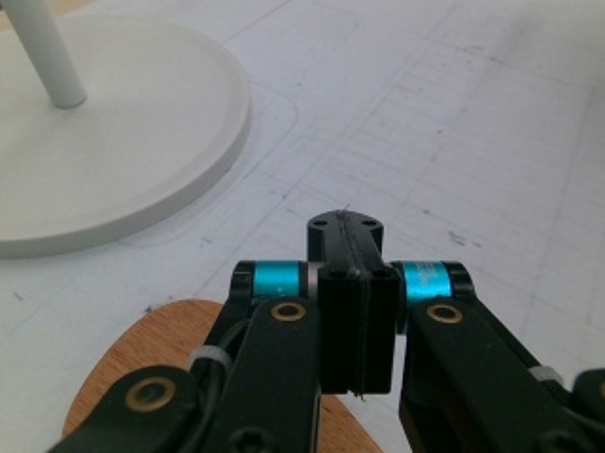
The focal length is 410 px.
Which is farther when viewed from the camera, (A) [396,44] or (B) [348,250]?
(A) [396,44]

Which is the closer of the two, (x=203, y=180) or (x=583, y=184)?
(x=203, y=180)

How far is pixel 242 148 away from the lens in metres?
0.237

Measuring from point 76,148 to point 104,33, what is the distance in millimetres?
125

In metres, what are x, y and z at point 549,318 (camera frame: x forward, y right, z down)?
(0.178, 0.107, 0.040)

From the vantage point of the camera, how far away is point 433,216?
212 millimetres

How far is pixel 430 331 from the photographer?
60mm

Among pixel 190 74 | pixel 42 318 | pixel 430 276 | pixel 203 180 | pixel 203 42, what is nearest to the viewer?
pixel 430 276

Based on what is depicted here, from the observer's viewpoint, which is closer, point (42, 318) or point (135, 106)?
point (42, 318)

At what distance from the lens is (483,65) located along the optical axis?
1.020 ft

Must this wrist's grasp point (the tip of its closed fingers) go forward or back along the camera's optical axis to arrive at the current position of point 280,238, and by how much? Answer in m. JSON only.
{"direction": "forward", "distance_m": 0.085}

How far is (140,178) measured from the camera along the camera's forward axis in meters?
0.204

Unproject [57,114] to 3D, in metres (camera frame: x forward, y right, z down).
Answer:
(0.232, -0.140, -0.064)

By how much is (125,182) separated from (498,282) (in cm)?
18.4

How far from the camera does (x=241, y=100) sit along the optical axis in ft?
0.816

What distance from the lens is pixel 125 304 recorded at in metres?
0.172

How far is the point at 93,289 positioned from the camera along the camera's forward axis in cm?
17.6

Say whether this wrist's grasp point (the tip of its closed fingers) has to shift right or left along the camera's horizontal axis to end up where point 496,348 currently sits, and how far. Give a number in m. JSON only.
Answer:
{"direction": "right", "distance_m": 0.017}

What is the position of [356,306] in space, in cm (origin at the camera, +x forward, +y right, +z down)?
(7.1, 0.9, 1.4)

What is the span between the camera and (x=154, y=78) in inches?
10.18

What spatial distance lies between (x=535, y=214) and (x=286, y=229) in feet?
0.434

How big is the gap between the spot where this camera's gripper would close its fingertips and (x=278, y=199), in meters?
0.106

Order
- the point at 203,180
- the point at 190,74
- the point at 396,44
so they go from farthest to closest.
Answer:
the point at 396,44
the point at 190,74
the point at 203,180

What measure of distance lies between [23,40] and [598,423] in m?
0.264

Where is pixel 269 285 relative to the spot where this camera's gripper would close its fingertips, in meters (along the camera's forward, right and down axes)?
(-0.038, -0.015, 0.003)

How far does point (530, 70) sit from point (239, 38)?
8.80 inches

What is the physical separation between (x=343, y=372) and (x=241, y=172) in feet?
0.544
